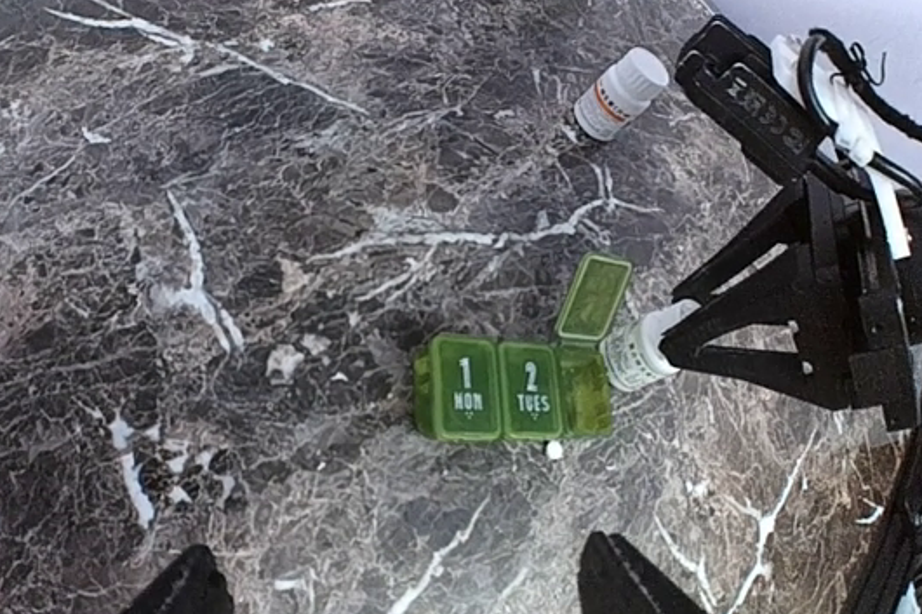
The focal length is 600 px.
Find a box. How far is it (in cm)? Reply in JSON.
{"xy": [456, 367], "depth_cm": 22.0}
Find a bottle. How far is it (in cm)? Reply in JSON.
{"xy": [623, 93], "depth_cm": 31.9}
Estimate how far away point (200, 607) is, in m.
0.075
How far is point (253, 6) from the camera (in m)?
0.291
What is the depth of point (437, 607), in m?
0.200
